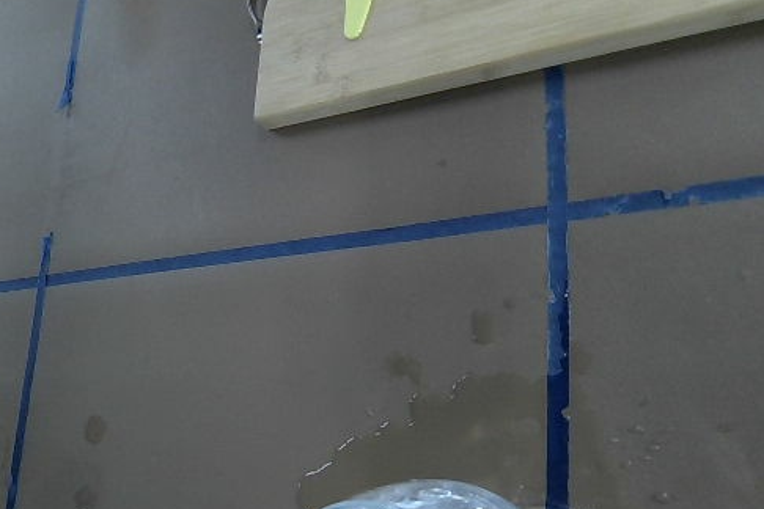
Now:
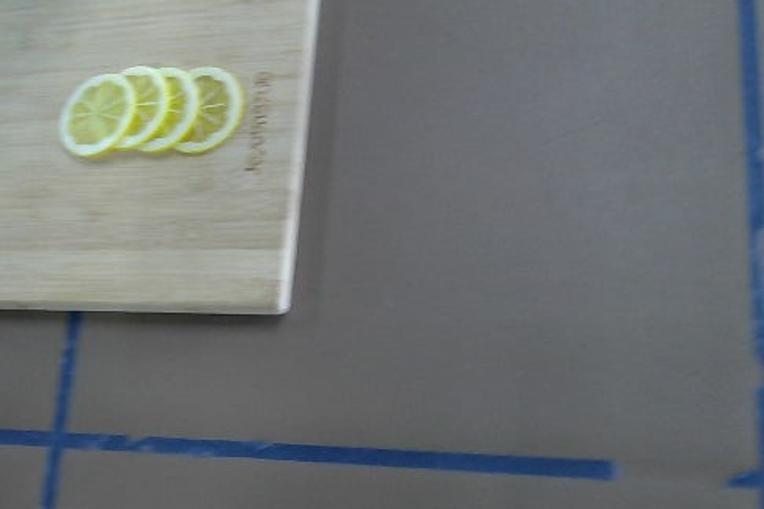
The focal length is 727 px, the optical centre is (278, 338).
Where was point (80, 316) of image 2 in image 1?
[561, 71]
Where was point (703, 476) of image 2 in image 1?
out of view
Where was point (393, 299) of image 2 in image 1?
out of view
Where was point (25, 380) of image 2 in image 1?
[502, 157]
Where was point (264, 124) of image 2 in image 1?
out of view
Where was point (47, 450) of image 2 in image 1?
[547, 226]
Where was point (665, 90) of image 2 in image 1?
out of view
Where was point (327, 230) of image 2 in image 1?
out of view
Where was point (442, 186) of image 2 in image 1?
out of view
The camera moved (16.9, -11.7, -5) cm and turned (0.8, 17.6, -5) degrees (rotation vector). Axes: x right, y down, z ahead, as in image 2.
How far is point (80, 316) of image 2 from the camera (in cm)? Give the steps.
Same point in image 1: (561, 71)
Lens distortion: small
Without the rotation = (561, 71) rotated by (-0.8, -17.6, 5) degrees = (344, 115)
Shift in x = 344 − 80 = 264 px
Pixels from centre = 344 − 278 = 66 px
Depth = (focal length × move right − pixels from centre × move ahead) ÷ shift = (727 × 16.9 − 66 × (-5)) ÷ 264 = (12286.3 − (-330)) ÷ 264 = 12616.3 ÷ 264 = 47.8 cm
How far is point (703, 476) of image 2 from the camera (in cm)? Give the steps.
Same point in image 1: out of view, so can't triangulate
Estimated depth ≈ 36.9 cm
